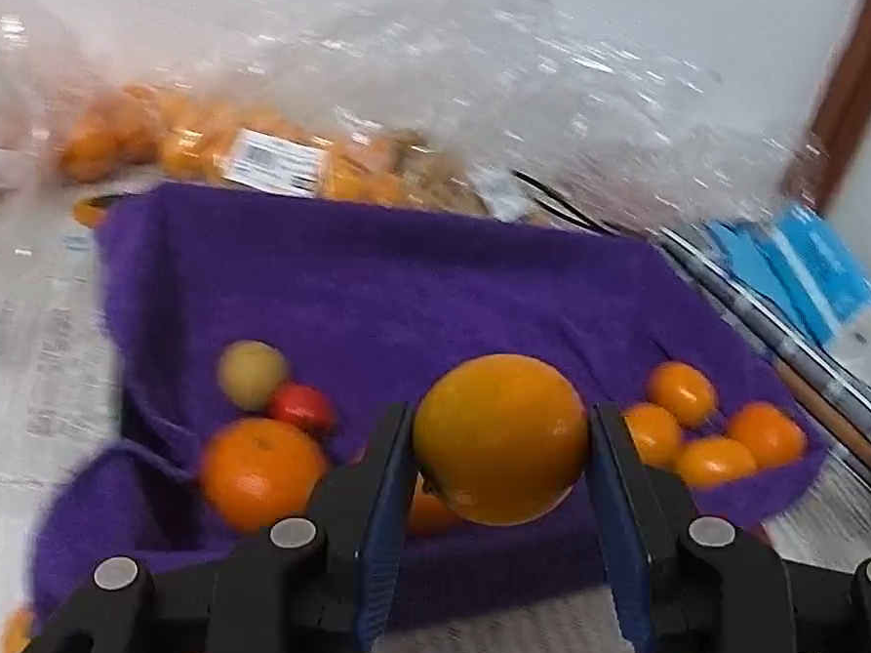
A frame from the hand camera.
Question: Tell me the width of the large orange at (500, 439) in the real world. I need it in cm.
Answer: 3.2 cm

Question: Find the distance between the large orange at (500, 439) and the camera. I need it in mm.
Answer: 102 mm

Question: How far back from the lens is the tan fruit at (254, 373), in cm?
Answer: 20.8 cm

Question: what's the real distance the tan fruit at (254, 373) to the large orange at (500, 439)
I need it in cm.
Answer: 14.1 cm

